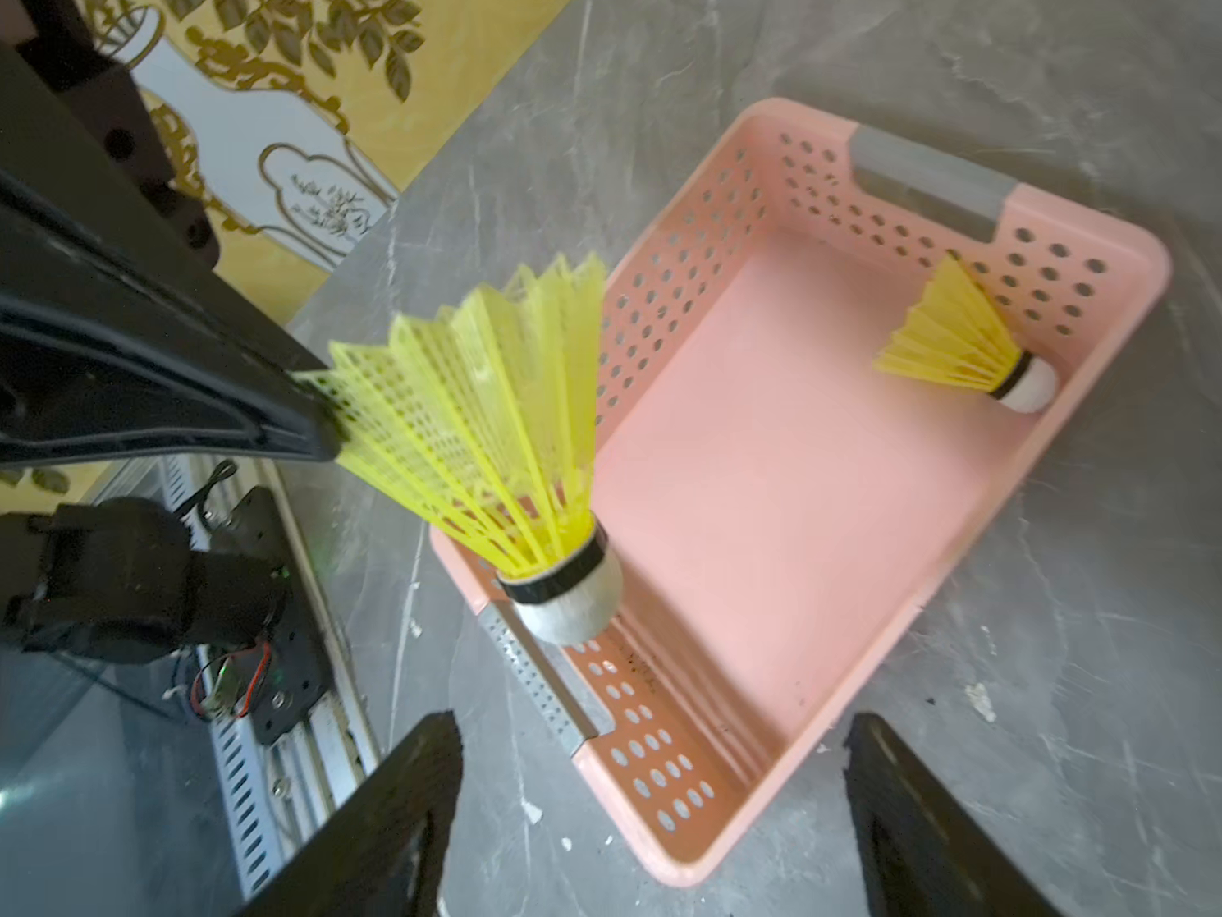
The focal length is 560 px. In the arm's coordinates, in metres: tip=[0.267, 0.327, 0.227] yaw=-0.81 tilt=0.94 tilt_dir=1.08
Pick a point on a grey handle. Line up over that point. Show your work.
Grey handle: at (931, 180)
Going straight down, the gripper lands at: (810, 709)
Offset right in the picture ≈ 0.090 m
Offset up in the picture ≈ 0.215 m
Picture right, in the arm's axes = (cos(yaw), sin(yaw)) = (cos(-0.81), sin(-0.81)) = (0.689, -0.724)
Picture up, in the arm's axes = (-sin(yaw), cos(yaw)) = (0.724, 0.689)
Move = offset right × picture right + offset up × picture up = 0.090 × (0.689, -0.724) + 0.215 × (0.724, 0.689) = (0.218, 0.083) m
Goal = tip + move = (0.267, 0.327) + (0.218, 0.083) = (0.485, 0.410) m
Length of the move = √(0.218² + 0.083²) = 0.233 m
Lined up already (within 0.02 m)? 0.233 ≥ 0.02, so no
